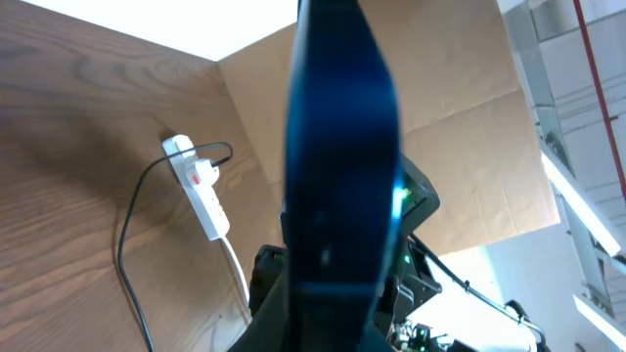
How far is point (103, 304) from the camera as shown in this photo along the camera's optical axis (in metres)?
0.361

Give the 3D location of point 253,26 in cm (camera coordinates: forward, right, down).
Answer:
(82.0, -16.0, -38.8)

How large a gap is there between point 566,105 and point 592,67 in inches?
11.97

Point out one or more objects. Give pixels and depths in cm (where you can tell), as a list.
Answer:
- phone [341,147]
- socket [203,200]: 59.5 cm

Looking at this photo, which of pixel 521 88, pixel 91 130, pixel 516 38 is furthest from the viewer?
pixel 516 38

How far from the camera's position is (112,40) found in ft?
1.797

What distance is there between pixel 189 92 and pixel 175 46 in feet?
0.368

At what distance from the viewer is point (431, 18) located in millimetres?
827

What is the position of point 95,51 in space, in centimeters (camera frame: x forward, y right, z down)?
(49.6, -34.8, -19.7)

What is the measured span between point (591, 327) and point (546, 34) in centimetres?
301.7

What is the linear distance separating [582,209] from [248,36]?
3.237m

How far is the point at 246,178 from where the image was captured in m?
0.879

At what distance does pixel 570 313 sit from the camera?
3.314 metres

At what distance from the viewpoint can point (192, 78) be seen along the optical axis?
782 millimetres

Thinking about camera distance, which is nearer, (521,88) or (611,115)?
(521,88)

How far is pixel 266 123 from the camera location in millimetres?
975

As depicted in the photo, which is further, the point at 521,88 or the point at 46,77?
the point at 521,88

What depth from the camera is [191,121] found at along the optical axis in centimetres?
70.7
